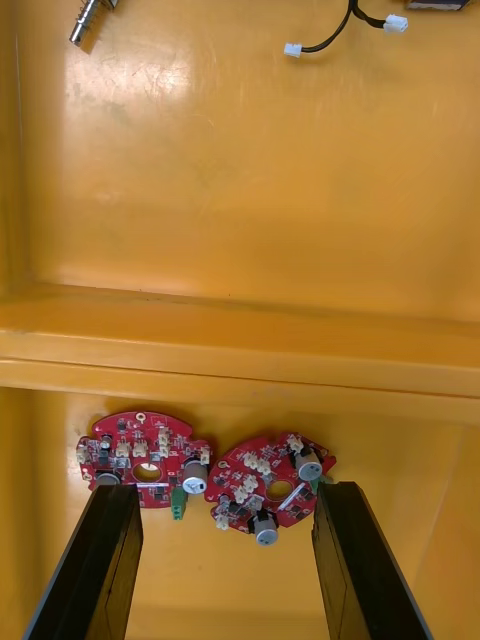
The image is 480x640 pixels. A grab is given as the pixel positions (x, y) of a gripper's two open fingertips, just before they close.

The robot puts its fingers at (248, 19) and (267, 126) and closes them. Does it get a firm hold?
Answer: No

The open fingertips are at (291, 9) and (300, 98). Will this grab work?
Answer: Yes

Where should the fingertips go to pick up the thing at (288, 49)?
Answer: [[296, 26], [306, 77]]

